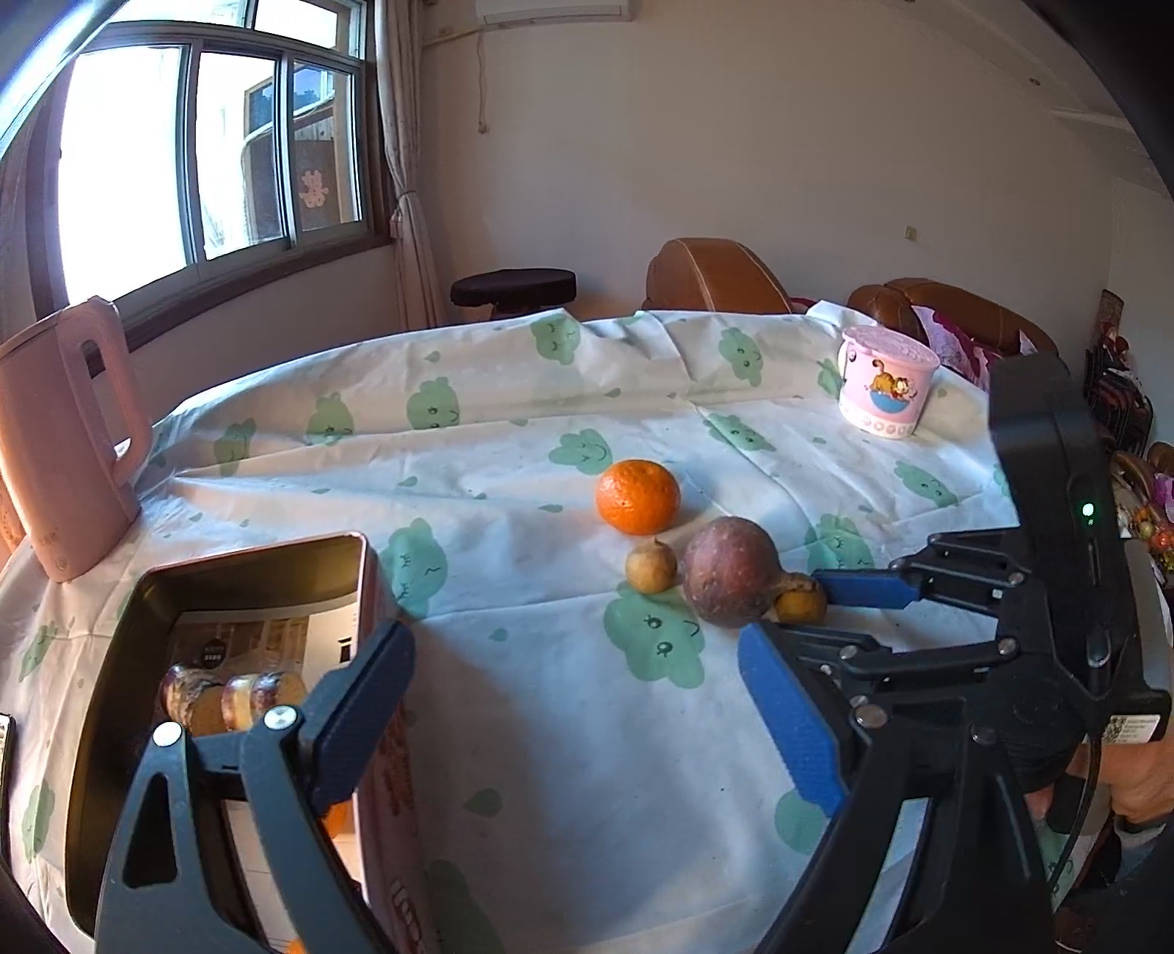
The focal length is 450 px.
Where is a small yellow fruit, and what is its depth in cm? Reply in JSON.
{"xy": [650, 568], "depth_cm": 20.4}
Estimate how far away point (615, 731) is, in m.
0.155
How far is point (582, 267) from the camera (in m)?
2.192
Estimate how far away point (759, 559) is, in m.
0.169
